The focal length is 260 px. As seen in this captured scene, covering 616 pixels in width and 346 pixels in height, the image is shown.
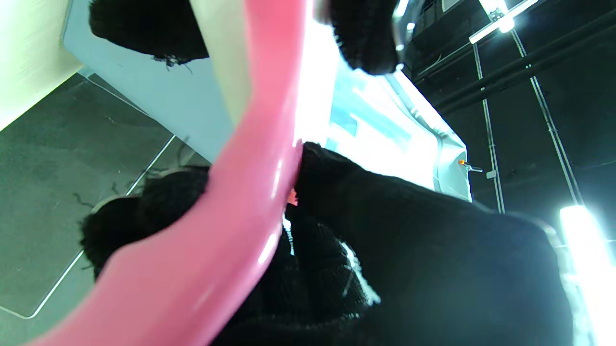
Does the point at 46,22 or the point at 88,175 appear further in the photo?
the point at 88,175

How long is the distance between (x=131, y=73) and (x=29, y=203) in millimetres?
232

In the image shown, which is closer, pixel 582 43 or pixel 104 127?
pixel 104 127

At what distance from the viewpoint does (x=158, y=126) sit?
0.48m

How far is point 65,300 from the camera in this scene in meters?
0.33

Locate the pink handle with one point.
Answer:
(240,202)

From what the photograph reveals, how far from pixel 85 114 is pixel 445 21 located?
3.84m

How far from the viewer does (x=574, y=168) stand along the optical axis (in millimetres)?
2107

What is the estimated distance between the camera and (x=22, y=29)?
237 mm

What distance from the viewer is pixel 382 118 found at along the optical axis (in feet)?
2.83

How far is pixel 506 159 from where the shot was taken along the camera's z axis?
2453 millimetres

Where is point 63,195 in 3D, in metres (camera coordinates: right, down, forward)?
(-0.336, 0.027, 0.369)

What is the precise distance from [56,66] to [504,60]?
11.803 ft

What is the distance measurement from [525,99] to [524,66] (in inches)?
13.54

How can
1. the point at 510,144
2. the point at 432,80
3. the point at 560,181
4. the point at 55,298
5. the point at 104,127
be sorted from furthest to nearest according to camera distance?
1. the point at 432,80
2. the point at 510,144
3. the point at 560,181
4. the point at 104,127
5. the point at 55,298

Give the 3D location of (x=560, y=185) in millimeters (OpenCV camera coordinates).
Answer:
(2147, 75, 2132)

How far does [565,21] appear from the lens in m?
2.47

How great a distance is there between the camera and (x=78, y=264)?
0.35 m
